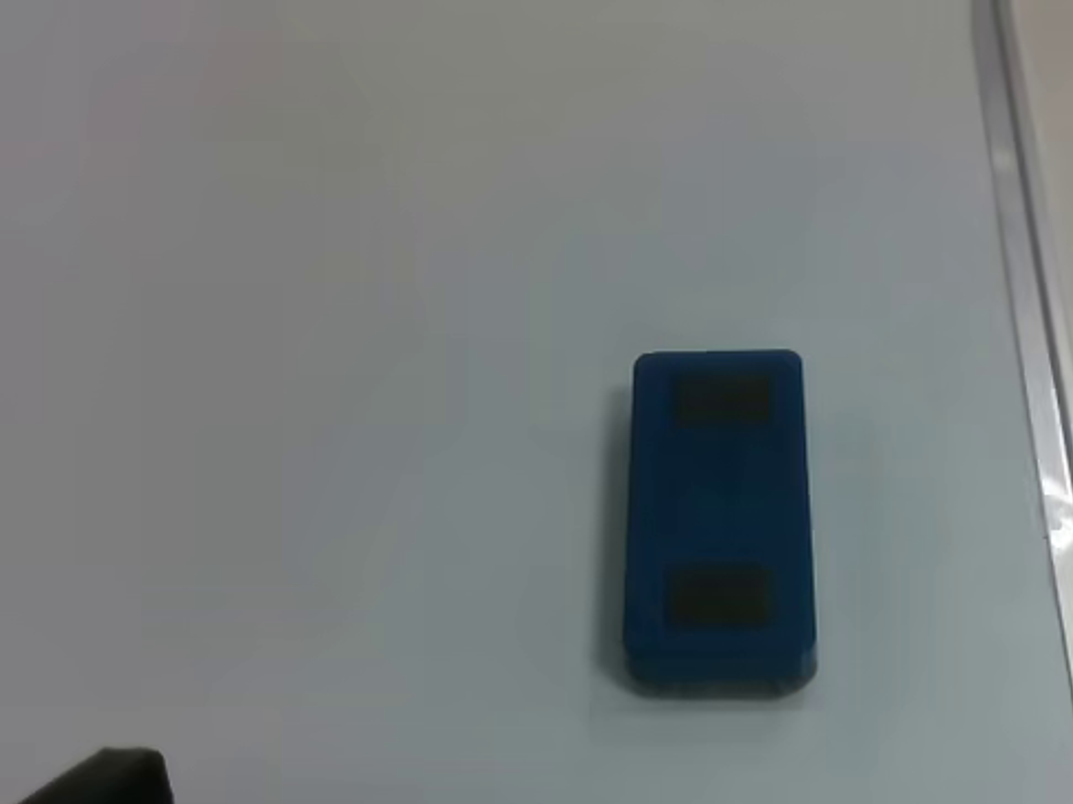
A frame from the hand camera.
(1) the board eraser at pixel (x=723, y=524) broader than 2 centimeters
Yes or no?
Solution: yes
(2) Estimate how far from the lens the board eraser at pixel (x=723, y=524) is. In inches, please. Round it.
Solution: ~15 inches
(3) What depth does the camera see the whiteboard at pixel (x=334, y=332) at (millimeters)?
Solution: ~475 millimeters
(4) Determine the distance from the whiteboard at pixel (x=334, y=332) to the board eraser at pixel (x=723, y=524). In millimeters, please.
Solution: ~179 millimeters
